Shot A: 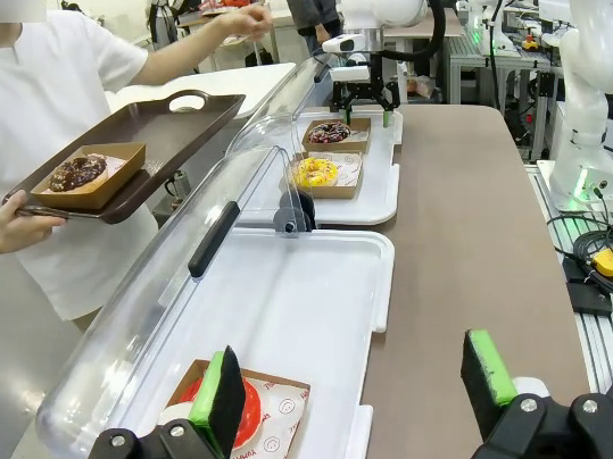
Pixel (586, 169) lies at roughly 31.0 in from the camera.
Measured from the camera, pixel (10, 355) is 65.3 in away.
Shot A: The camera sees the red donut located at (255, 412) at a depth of 15.3 in.
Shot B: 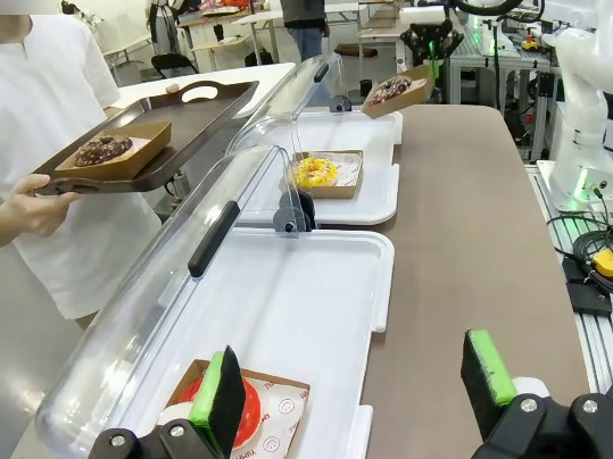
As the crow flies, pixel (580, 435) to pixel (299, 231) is 21.8 in.
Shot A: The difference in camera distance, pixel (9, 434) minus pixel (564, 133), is 18.4 in.
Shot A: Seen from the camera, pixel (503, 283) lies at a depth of 20.3 in.
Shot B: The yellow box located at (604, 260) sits 25.4 in from the camera.
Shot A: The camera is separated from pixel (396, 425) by 15.2 in.
